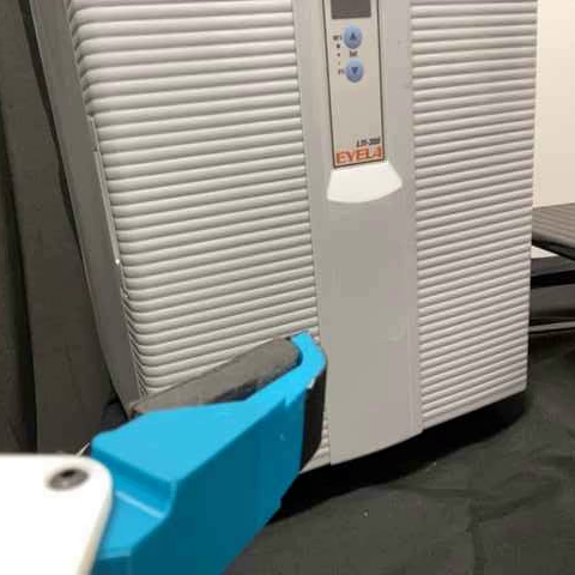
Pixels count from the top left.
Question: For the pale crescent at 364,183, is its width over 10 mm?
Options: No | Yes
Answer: Yes

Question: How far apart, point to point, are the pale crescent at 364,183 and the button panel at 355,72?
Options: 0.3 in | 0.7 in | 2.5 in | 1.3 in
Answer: 2.5 in

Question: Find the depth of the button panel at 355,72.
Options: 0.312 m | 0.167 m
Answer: 0.312 m

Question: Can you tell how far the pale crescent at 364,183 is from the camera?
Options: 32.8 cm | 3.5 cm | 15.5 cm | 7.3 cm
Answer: 32.8 cm

